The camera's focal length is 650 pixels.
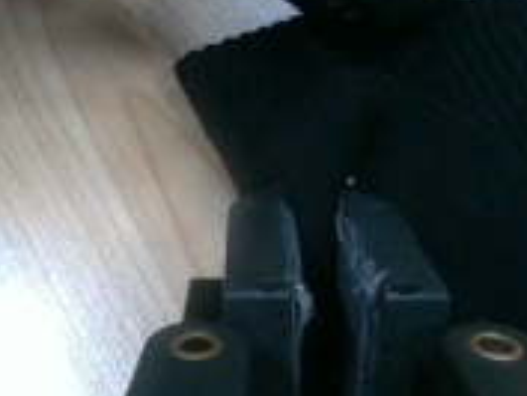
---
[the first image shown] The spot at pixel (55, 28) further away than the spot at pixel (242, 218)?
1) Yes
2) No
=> 1)
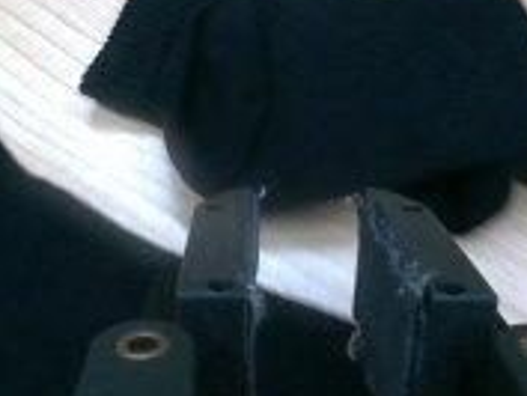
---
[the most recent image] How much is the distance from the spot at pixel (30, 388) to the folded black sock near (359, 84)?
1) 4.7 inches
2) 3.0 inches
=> 1)
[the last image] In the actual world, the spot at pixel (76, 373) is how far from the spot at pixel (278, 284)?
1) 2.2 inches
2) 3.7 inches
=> 1)
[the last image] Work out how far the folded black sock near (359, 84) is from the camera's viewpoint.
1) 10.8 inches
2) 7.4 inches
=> 2)
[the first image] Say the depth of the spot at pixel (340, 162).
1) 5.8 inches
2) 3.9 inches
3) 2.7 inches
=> 2)
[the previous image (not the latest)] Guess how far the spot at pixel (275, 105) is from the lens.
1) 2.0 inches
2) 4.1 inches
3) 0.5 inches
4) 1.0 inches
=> 2)
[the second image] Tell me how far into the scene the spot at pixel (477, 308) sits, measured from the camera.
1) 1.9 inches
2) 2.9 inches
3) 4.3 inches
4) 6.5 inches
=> 2)
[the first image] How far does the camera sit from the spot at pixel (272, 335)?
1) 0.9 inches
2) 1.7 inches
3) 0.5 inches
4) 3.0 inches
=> 4)
